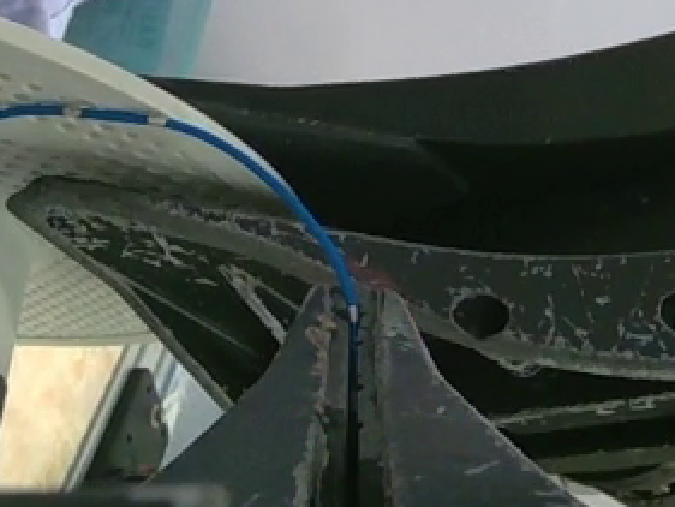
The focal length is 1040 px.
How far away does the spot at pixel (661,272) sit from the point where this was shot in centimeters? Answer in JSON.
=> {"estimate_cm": 17.5}
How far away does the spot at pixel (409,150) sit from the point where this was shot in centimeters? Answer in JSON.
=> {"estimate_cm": 19.4}
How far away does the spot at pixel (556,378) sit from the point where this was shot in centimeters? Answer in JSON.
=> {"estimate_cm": 18.6}
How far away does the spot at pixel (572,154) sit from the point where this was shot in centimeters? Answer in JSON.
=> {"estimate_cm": 19.3}
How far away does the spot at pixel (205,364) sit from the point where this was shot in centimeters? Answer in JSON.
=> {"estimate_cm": 20.8}
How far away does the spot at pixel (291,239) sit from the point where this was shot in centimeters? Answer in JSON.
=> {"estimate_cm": 18.0}
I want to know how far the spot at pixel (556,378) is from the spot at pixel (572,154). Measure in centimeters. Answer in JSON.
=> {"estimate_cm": 4.2}
